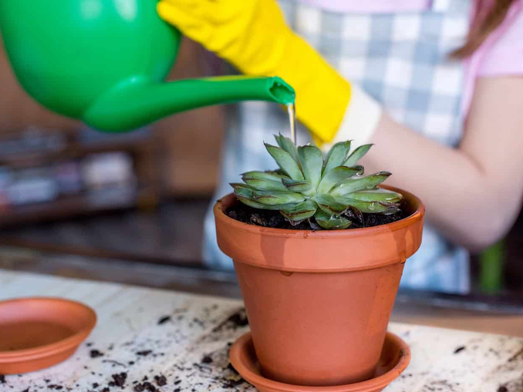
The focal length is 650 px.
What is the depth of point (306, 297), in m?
0.580
